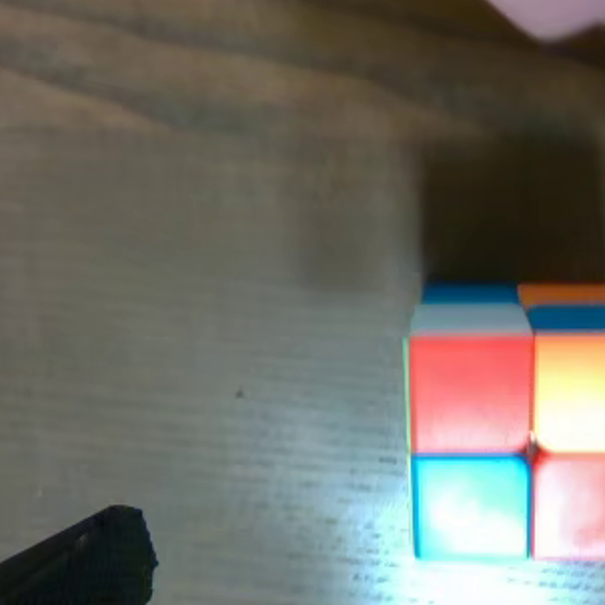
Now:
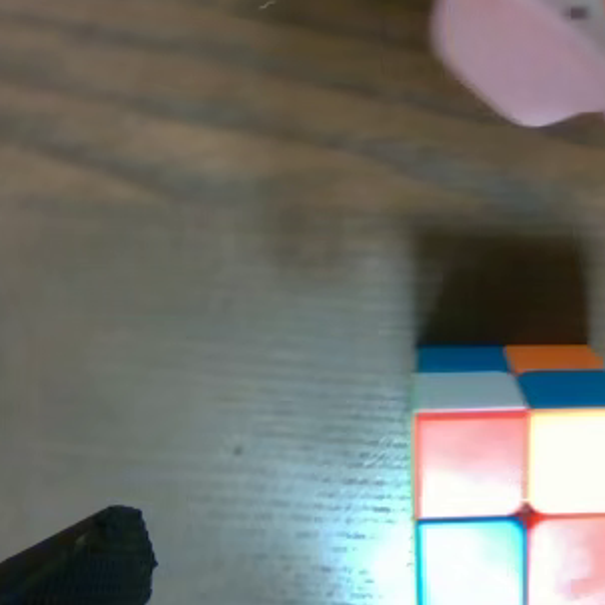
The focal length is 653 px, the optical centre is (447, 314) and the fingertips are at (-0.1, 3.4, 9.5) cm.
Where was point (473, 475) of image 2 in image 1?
[473, 406]
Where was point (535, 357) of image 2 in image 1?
[549, 292]
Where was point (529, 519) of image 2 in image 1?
[535, 457]
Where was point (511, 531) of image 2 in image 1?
[515, 470]
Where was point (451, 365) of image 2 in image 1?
[457, 297]
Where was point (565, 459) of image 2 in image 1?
[575, 392]
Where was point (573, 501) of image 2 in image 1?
[583, 439]
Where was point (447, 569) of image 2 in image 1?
[446, 509]
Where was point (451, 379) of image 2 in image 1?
[456, 309]
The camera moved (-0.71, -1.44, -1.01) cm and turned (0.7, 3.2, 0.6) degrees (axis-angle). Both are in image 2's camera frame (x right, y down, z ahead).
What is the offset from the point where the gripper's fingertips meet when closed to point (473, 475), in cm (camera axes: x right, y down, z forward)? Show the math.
Same point in image 1: (473, 406)
Lens distortion: small
With the camera's turn undone = (473, 406) rotated by (-0.7, -3.2, -0.6) degrees = (438, 414)
Disparity in y = 414 - 475 = -61 px
Pixels from centre = 414 - 314 = 100 px
Depth = (focal length · move down - pixels from centre · move ahead) / disparity = (653 · (-1.44) - 100 · (-1.01)) / (-61) = (-940.32 - (-101)) / (-61) = -839.32 / (-61) = 13.8 cm
Right of the camera = (x - centre x) · depth / focal length = (473 - 447) · 13.8 / 653 = 0.5 cm
Down from the camera = (y - centre y) · depth / focal length = (475 - 314) · 13.8 / 653 = 3.4 cm
From the fingertips = (right, down, depth) - fingertips = (0.5, 3.4, 13.8) - (-0.1, 3.4, 9.5) = (0.6, 0.0, 4.3) cm
Would closing now pinch that exact spot? no
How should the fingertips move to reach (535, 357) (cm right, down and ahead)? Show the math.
Same point in image 1: (549, 292)
Lens distortion: small
With the camera's turn undone = (549, 292) rotated by (-0.7, -3.2, -0.6) degrees = (512, 299)
Disparity in y = 299 - 357 = -58 px
Pixels from centre = 299 - 314 = -15 px
Depth = (focal length · move down - pixels from centre · move ahead) / disparity = (653 · (-1.44) - (-15) · (-1.01)) / (-58) = (-940.32 - 15.15) / (-58) = -955.47 / (-58) = 16.5 cm
Right of the camera = (x - centre x) · depth / focal length = (535 - 447) · 16.5 / 653 = 2.2 cm
Down from the camera = (y - centre y) · depth / focal length = (357 - 314) · 16.5 / 653 = 1.1 cm
From the fingertips = (right, down, depth) - fingertips = (2.2, 1.1, 16.5) - (-0.1, 3.4, 9.5) = (2.3, -2.3, 7.0) cm
Would closing now pinch that exact spot? no
